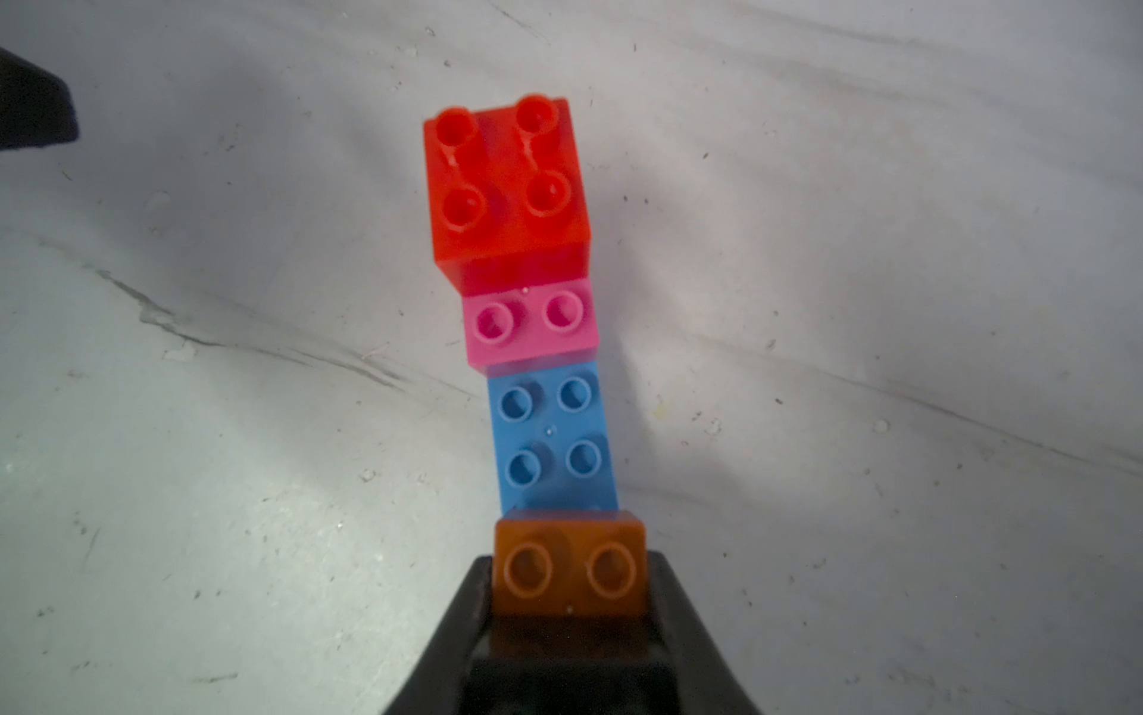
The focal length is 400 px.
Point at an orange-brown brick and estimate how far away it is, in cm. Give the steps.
Location: (569, 559)
Opposite edges: (493, 562), (646, 564)
Apparent size = √((646 − 493)² + (564 − 562)²) = 153 px
Actual size ≈ 3.1 cm
Depth = focal length × actual size ÷ apparent size = 400 × 3.1 ÷ 153 = 8.1 cm
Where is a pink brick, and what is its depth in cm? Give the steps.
Location: (530, 329)
Opposite edges: (466, 339), (595, 318)
Apparent size = √((595 − 466)² + (339 − 318)²) = 131 px
Actual size ≈ 3.0 cm
Depth = focal length × actual size ÷ apparent size = 400 × 3.0 ÷ 131 = 9.2 cm
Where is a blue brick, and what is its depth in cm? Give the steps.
Location: (549, 423)
Opposite edges: (495, 449), (606, 435)
Apparent size = √((606 − 495)² + (449 − 435)²) = 112 px
Actual size ≈ 3.0 cm
Depth = focal length × actual size ÷ apparent size = 400 × 3.0 ÷ 112 = 10.7 cm
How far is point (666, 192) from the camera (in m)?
0.144
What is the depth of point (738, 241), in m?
0.141
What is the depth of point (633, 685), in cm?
6.2
